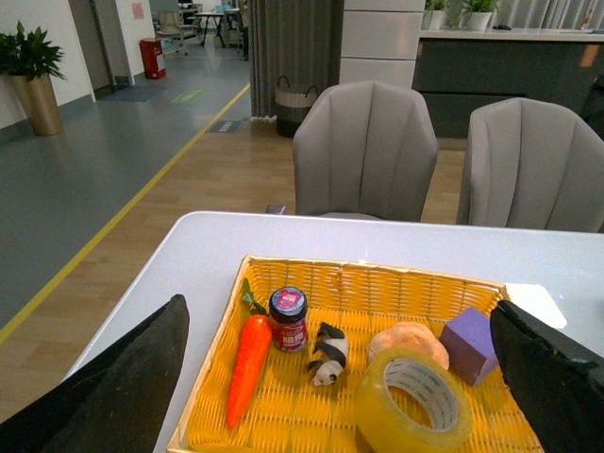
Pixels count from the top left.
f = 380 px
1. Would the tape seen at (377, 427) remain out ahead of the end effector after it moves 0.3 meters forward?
no
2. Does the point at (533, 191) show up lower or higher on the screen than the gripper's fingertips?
higher
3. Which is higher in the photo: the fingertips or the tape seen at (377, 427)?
the fingertips
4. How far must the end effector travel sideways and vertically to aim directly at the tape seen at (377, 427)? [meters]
0.064 meters to the right, 0.269 meters down
